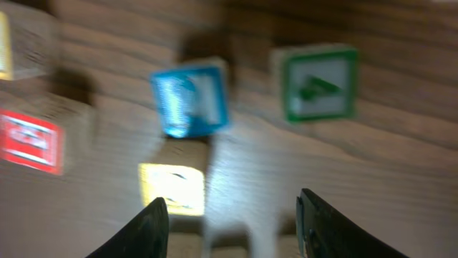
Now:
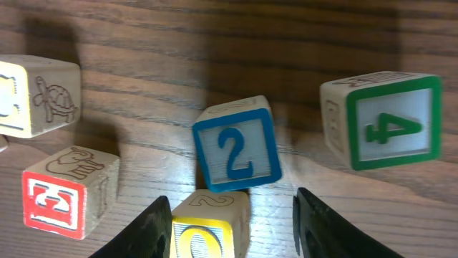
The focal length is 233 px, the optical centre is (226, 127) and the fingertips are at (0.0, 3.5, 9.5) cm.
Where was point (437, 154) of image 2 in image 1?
[353, 115]
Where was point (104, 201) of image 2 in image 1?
[79, 144]
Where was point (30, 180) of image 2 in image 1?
[9, 119]
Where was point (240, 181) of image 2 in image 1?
[192, 128]
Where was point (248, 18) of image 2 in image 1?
out of view
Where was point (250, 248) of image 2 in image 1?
[207, 193]
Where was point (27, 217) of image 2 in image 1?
[4, 151]
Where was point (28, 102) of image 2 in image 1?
[8, 45]
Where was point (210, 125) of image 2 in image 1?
[168, 77]
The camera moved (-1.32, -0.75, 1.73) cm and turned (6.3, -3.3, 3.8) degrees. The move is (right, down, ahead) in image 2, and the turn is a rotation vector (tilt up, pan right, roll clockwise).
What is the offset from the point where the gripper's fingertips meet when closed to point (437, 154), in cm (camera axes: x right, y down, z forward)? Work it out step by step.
Same point in image 1: (353, 115)
Lens distortion: small
Corrected for the turn = (353, 115) rotated by (-6.3, 3.3, -3.8) degrees = (370, 132)
Disparity in x = 370 - 437 = -67 px
Pixels from centre = 370 - 226 = 144 px
Depth = (focal length * move right - pixels from centre * move ahead) / disparity = (233 * (-1.32) - 144 * 1.73) / (-67) = (-307.56 - 249.12) / (-67) = -556.68 / (-67) = 8.3 cm
Right of the camera = (x - centre x) * depth / focal length = (437 - 226) * 8.3 / 233 = 7.5 cm
Down from the camera = (y - centre y) * depth / focal length = (154 - 127) * 8.3 / 233 = 1.0 cm
From the fingertips = (right, down, depth) - fingertips = (7.5, 1.0, 8.3) - (0.0, 3.5, 9.5) = (7.5, -2.5, -1.2) cm
Is that point where the fingertips would close? no
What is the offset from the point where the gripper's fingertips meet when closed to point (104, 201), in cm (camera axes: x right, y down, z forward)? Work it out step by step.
Same point in image 1: (79, 144)
Lens distortion: small
Corrected for the turn = (79, 144) rotated by (-6.3, 3.3, -3.8) degrees = (97, 178)
Disparity in y = 178 - 201 = -23 px
Pixels from centre = 178 - 127 = 51 px
Depth = (focal length * move down - pixels from centre * move ahead) / disparity = (233 * (-0.75) - 51 * 1.73) / (-23) = (-174.75 - 88.23) / (-23) = -262.98 / (-23) = 11.4 cm
Right of the camera = (x - centre x) * depth / focal length = (104 - 226) * 11.4 / 233 = -6.0 cm
Down from the camera = (y - centre y) * depth / focal length = (201 - 127) * 11.4 / 233 = 3.6 cm
From the fingertips = (right, down, depth) - fingertips = (-6.0, 3.6, 11.4) - (0.0, 3.5, 9.5) = (-6.0, 0.1, 1.9) cm
Is that point where the fingertips would close? no
